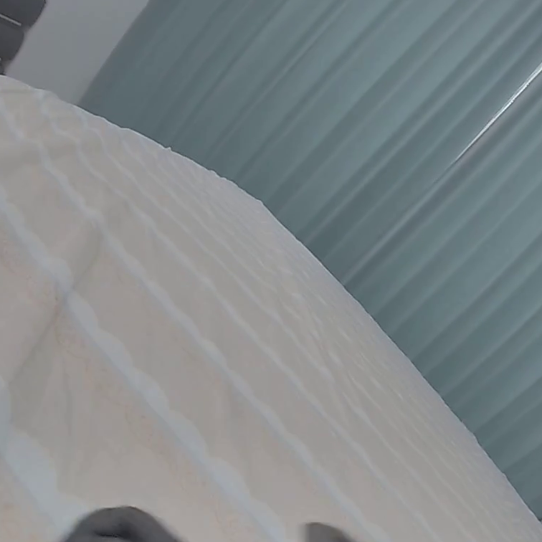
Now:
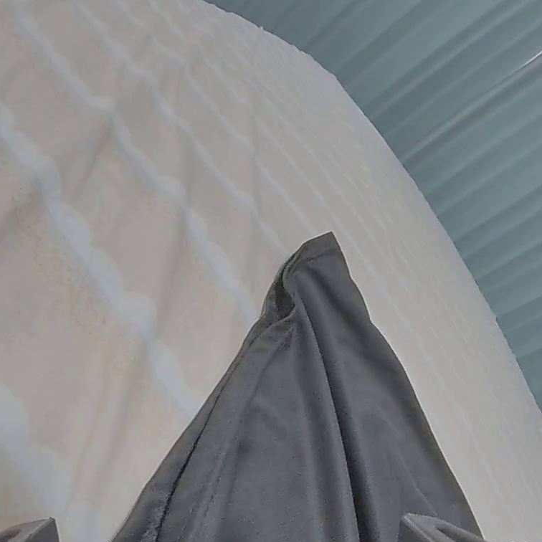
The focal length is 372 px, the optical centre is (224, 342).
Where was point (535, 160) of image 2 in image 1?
[483, 256]
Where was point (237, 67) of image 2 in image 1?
[107, 175]
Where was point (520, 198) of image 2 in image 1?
[475, 300]
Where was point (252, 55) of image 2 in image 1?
[142, 168]
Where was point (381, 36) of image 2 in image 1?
[308, 158]
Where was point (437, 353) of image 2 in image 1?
out of view
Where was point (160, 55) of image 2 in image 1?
out of view
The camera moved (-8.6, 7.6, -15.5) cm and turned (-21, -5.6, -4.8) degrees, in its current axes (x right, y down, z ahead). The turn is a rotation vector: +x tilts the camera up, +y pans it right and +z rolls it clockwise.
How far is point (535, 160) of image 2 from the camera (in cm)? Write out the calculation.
Same point in image 1: (483, 256)
Lens distortion: too large to triangulate
Depth ≈ 100.9 cm
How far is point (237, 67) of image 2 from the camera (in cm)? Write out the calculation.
Same point in image 1: (107, 175)
Lens distortion: too large to triangulate
Depth ≈ 42.7 cm
